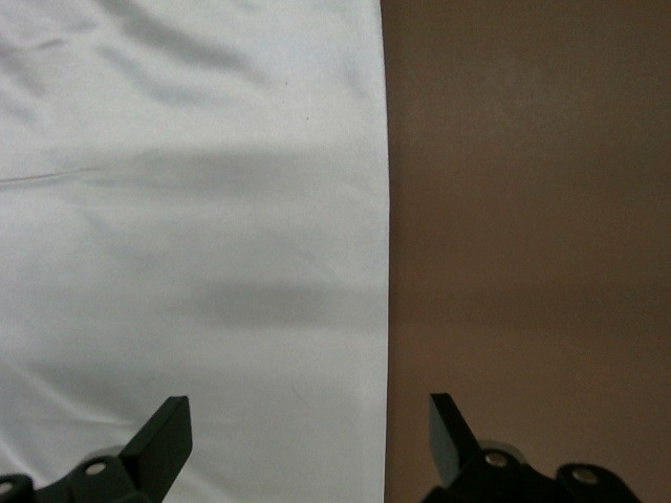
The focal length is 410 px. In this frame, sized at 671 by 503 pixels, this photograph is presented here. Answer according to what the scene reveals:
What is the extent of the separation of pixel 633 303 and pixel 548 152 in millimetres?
120

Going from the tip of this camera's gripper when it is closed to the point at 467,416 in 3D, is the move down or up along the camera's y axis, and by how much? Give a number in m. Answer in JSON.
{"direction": "down", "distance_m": 0.063}

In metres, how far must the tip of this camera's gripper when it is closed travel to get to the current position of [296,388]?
0.150

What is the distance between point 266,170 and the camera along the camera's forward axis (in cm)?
26.4

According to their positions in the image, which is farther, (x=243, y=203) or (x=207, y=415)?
(x=207, y=415)

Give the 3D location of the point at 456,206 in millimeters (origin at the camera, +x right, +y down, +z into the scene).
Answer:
(77, -30, 262)

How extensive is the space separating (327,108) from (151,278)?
0.563 feet

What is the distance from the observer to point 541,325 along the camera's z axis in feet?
0.916

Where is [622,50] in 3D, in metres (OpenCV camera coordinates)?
(0.164, -0.117, 0.232)

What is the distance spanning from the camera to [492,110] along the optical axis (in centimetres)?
24.6

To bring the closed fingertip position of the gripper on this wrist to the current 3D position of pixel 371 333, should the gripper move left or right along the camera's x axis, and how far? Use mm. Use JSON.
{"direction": "right", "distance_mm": 35}

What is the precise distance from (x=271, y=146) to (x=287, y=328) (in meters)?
0.128

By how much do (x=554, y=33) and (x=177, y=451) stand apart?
0.923 feet

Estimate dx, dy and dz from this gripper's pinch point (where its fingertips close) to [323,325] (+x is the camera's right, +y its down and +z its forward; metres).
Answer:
(0.000, -0.008, 0.127)

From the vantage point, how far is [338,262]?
27.7 centimetres

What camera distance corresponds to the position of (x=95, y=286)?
29.6cm

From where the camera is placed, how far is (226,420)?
318mm

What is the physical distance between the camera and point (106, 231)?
0.283 meters

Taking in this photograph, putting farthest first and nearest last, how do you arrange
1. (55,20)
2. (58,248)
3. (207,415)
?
(207,415) → (58,248) → (55,20)

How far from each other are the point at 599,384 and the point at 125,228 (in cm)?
35.4

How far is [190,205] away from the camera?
0.899 feet

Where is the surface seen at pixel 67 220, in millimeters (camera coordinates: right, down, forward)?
(-190, -23, 283)

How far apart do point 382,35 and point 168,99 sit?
138mm

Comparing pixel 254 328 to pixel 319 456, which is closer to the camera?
pixel 254 328

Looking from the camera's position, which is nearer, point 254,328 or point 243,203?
point 243,203

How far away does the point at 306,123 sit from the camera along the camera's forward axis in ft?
0.833

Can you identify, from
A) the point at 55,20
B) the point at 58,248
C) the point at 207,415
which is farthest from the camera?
the point at 207,415
